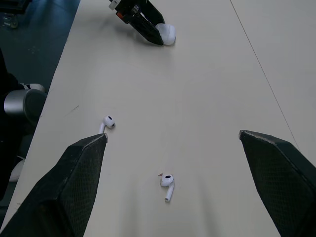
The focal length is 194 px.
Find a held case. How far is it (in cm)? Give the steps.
Pixel: (167, 33)
Opposite edges: (163, 23), (172, 44)
Size in pixels = sqrt((172 - 163)**2 + (44 - 23)**2) = 23 px
Physical size ~ 4.5 cm
Distance from the camera = focal length * physical size / size in pixels = 194 * 4.5 / 23 = 38.0 cm
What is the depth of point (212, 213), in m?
0.223
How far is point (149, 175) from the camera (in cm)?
23.9
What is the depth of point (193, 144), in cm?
26.9
